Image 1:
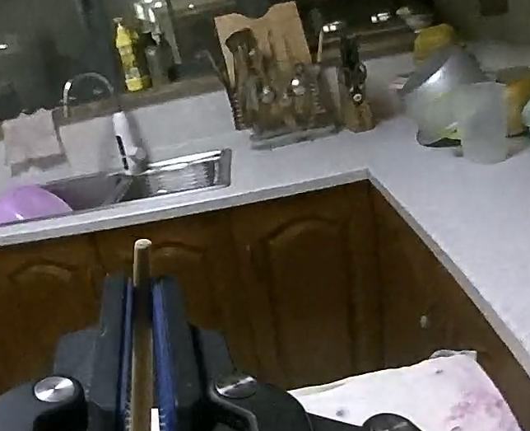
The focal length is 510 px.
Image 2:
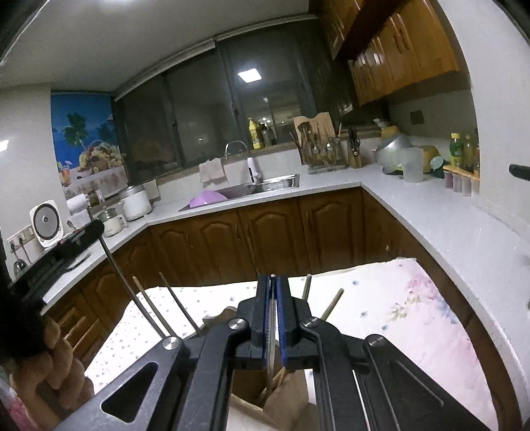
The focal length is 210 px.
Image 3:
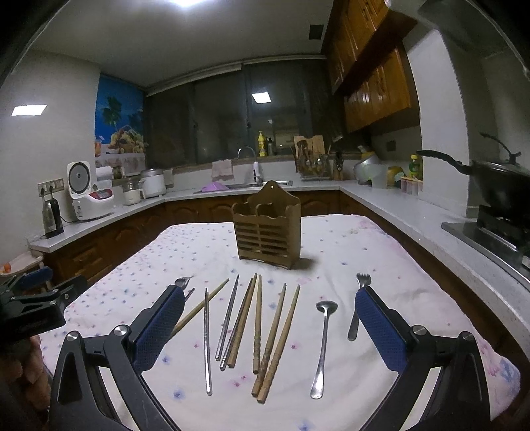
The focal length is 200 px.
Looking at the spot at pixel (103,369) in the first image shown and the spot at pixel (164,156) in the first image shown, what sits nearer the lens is the spot at pixel (103,369) in the first image shown.
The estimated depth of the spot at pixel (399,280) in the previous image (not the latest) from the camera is 0.4m.
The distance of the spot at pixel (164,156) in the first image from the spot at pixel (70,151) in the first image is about 0.3m.
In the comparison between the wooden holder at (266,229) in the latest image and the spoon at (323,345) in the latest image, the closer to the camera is the spoon.
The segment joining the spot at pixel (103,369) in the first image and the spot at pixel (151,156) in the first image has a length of 1.7m.
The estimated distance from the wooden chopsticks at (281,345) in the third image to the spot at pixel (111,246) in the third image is 1.2m.
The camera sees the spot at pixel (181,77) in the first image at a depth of 1.8m.
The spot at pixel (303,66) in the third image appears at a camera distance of 1.7m.
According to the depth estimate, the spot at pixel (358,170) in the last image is 1.4m from the camera.
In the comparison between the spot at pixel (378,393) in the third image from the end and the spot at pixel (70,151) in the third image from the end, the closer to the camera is the spot at pixel (378,393) in the third image from the end.
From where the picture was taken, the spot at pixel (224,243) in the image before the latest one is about 1.3m away.
